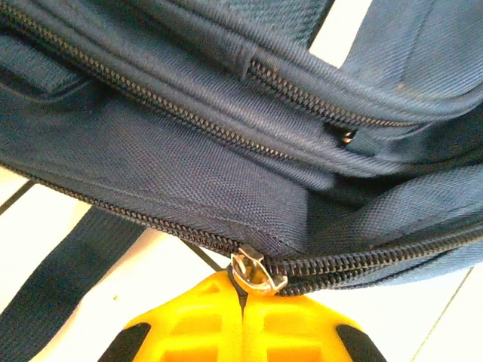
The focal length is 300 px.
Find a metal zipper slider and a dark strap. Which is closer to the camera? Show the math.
Metal zipper slider: at (252, 277), depth ≈ 7.8 cm
Dark strap: at (50, 293), depth ≈ 13.3 cm
Depths: 7.8 < 13.3
Answer: metal zipper slider
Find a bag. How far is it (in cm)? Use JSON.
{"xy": [190, 117], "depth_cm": 8.3}
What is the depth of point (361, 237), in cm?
8.1
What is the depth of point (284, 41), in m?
0.072
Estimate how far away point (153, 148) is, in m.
0.085
